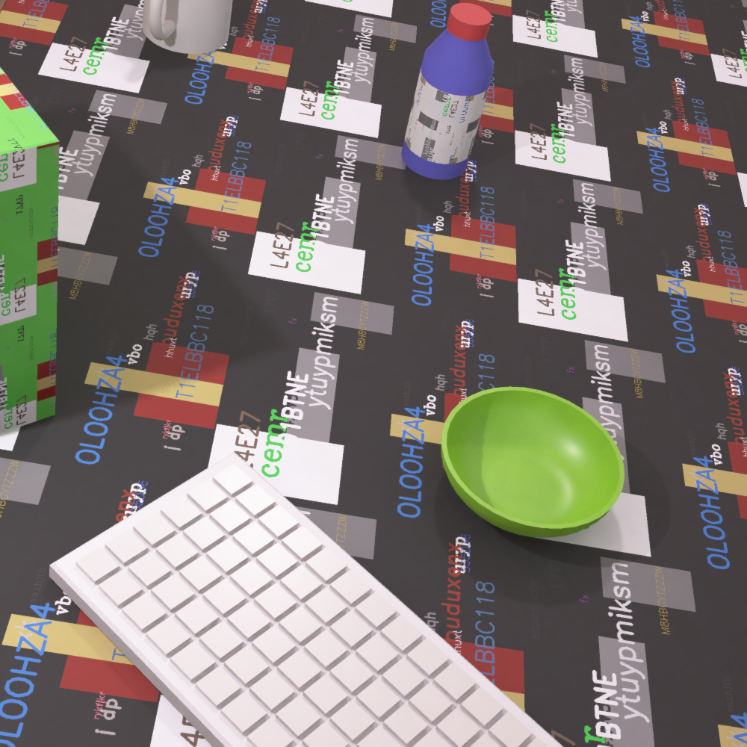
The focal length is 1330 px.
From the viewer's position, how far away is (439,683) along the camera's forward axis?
2.242 ft

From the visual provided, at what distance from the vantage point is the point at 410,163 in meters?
1.025

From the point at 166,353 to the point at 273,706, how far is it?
26.7 centimetres

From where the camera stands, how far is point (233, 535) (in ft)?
2.385

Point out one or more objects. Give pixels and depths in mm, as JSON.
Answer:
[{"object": "bowl", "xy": [531, 462], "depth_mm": 824}]

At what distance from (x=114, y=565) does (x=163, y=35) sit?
1.664ft

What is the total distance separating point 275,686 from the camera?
66.5 centimetres

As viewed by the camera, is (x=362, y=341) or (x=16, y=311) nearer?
(x=16, y=311)

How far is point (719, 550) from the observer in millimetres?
805

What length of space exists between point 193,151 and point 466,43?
8.51 inches

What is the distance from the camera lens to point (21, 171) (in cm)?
65.0

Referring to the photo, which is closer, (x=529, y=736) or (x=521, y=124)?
(x=529, y=736)

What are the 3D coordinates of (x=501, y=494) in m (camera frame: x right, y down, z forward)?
(0.077, 0.073, 0.800)

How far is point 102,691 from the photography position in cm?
66.6

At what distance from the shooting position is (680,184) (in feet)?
3.538

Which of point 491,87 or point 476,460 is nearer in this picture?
point 476,460

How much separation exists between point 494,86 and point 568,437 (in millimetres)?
417

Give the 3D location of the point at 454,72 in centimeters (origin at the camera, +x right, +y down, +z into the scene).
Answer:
(5.8, -21.6, 96.1)
